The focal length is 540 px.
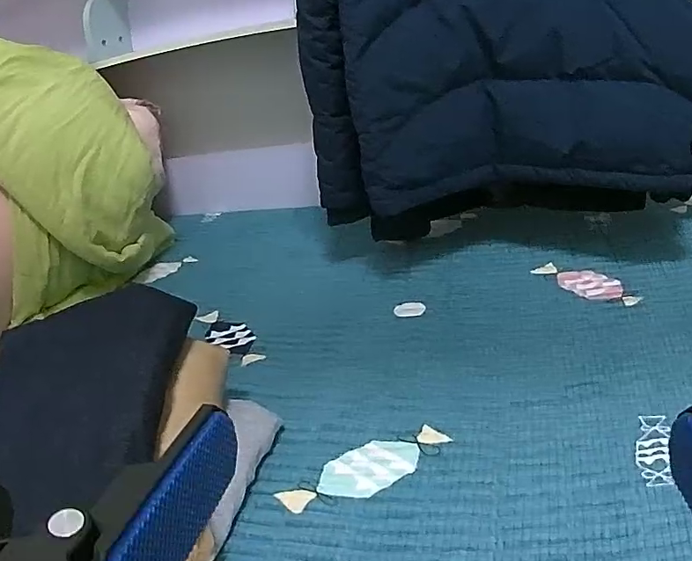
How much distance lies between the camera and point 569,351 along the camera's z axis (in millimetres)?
609

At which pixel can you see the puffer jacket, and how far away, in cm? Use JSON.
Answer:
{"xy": [519, 21], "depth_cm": 61.4}

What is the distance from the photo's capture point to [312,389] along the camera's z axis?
639mm

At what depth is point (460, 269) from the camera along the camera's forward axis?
0.831m

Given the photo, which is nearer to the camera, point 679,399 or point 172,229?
point 679,399

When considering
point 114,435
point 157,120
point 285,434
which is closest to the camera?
point 114,435

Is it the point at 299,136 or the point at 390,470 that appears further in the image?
the point at 299,136

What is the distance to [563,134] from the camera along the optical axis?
656 millimetres

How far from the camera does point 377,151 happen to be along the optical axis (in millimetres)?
696

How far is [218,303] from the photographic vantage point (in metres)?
0.865

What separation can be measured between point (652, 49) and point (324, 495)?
2.042 feet

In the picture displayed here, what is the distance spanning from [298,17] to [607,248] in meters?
0.587

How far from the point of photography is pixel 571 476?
0.450 m

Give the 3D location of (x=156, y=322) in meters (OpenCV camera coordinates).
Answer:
(-0.181, 0.040, 0.494)

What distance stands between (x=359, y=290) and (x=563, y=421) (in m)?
0.395

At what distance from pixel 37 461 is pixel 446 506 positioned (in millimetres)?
368

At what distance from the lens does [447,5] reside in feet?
2.052

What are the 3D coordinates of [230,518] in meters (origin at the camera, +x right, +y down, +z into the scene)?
(-0.114, 0.217, 0.461)
